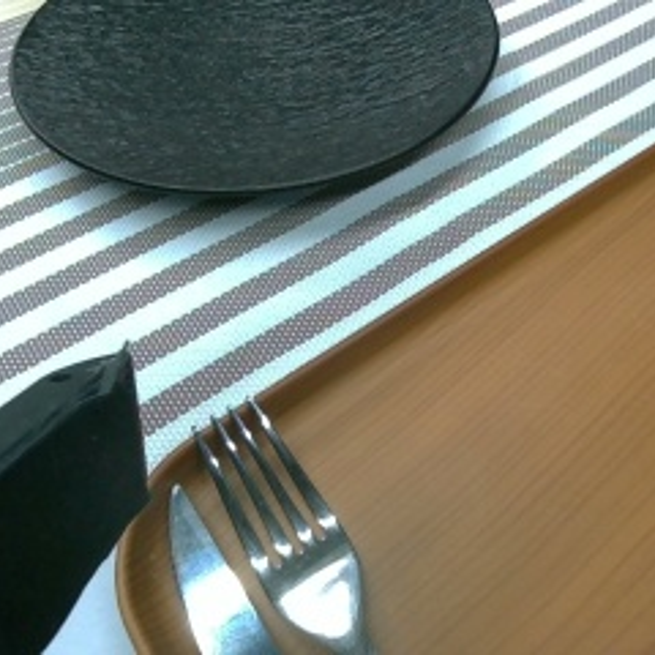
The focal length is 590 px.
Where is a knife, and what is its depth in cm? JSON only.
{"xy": [227, 626], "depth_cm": 14.0}
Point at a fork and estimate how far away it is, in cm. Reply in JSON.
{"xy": [312, 582], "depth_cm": 14.8}
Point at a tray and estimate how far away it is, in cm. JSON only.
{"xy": [500, 429], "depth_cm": 17.3}
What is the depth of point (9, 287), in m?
0.21
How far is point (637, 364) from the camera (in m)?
0.19
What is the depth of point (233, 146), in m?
0.23
